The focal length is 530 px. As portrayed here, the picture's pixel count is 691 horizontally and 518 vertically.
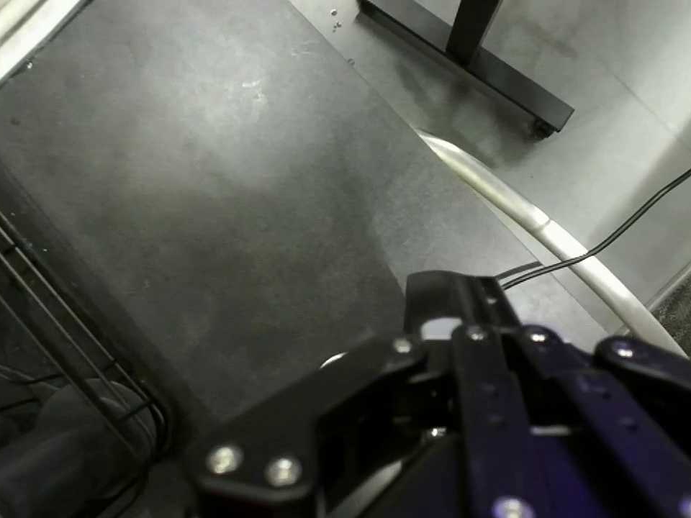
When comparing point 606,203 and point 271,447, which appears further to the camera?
point 606,203

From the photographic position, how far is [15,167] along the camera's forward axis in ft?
1.446

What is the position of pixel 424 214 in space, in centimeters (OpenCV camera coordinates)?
(6.4, -3.6, 42.1)

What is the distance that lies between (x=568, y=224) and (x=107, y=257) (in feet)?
3.775

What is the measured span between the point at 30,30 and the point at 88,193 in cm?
13.6

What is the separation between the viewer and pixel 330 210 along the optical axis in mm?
426

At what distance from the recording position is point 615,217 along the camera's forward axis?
4.252 feet

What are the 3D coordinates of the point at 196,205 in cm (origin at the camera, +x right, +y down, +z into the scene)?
(-11.8, -4.3, 43.2)

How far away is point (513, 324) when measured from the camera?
133 mm

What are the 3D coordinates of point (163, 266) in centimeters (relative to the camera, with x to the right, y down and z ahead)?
(-14.4, 0.6, 43.3)

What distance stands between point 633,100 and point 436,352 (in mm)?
1421

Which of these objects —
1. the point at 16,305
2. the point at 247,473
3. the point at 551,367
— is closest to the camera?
the point at 247,473

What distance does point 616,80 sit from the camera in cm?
128.5

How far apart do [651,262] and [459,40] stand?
0.741 meters

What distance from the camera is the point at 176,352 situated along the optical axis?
43.1cm

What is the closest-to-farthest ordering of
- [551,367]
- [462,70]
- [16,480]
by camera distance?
[551,367] → [16,480] → [462,70]

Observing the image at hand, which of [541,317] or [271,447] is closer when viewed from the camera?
[271,447]

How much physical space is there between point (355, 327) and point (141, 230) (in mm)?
187

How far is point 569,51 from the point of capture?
4.222 feet

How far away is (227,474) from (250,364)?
1.158 feet

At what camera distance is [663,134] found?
1.285 metres

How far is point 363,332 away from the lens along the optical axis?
42.5 centimetres

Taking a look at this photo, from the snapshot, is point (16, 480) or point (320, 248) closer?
point (16, 480)
